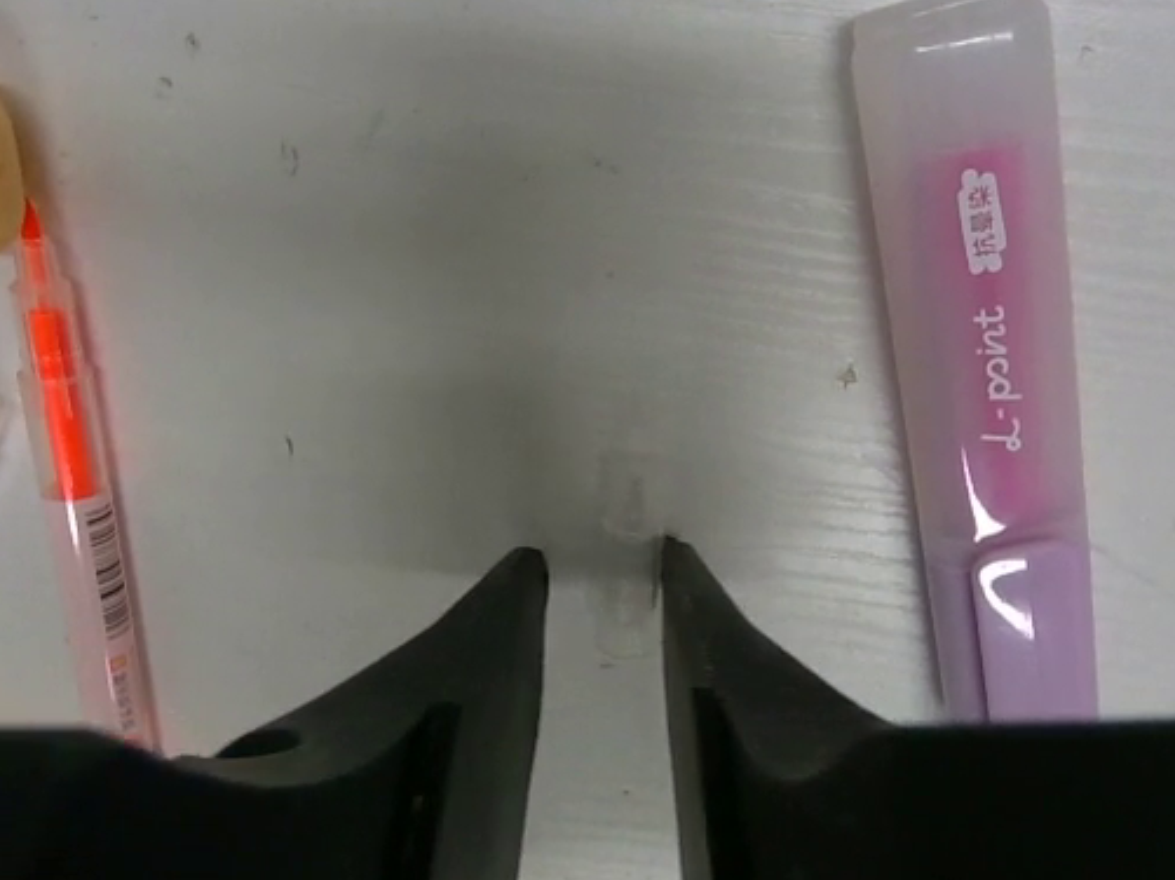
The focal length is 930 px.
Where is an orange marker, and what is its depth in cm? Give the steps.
Position in the image: (59, 402)
Edges: (40, 485), (107, 473)
Span in pixels = √((107 − 40)² + (485 − 473)²) = 68 px
Actual span ≈ 1.1 cm
Distance = focal length × actual span ÷ span in pixels = 930 × 1.1 ÷ 68 = 15.0 cm
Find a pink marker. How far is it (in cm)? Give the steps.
Position in the image: (951, 64)
Edges: (896, 360), (1071, 344)
Span in pixels = √((1071 − 896)² + (360 − 344)²) = 176 px
Actual span ≈ 2.3 cm
Distance = focal length × actual span ÷ span in pixels = 930 × 2.3 ÷ 176 = 12.2 cm
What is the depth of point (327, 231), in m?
0.131
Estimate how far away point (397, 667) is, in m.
0.094
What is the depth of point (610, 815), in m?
0.174
